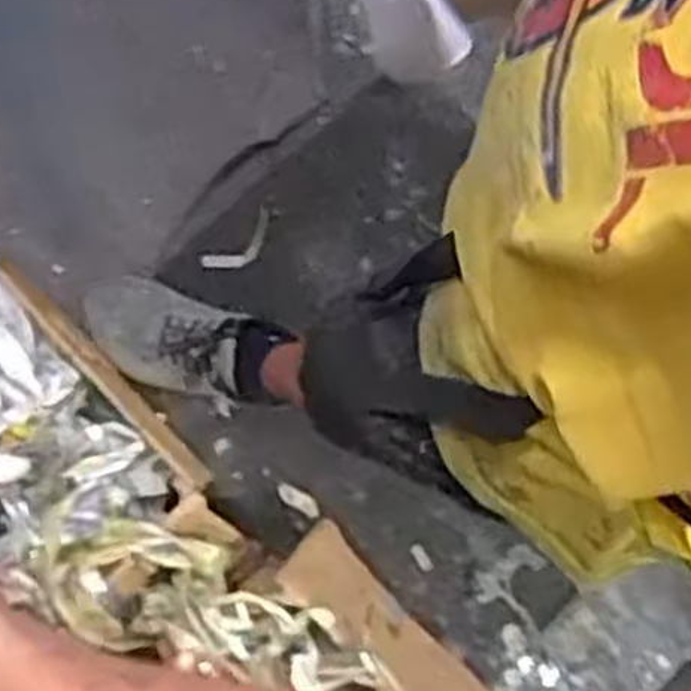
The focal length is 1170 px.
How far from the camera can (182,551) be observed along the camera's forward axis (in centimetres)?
117.7

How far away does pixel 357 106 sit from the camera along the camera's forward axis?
1.41m

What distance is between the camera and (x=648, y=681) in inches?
55.36

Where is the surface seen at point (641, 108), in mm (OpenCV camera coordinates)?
(90, -73, 358)

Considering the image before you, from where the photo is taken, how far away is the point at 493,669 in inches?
55.19

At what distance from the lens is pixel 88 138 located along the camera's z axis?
55.71 inches

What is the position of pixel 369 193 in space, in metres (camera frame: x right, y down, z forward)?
(0.028, -0.185, 1.406)

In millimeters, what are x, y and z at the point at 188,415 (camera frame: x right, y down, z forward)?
(-189, 81, 1412)

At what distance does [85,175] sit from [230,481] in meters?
0.41

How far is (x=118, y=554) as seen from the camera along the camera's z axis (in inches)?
45.34

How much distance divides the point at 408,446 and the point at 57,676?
28.4 centimetres

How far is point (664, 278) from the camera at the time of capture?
338 millimetres

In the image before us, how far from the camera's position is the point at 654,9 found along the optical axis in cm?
36.6

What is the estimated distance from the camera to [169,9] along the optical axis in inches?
56.09

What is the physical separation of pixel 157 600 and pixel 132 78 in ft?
2.09

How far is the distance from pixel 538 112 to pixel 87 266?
104.9cm

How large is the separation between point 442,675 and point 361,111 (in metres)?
0.66

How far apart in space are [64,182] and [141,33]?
0.697 feet
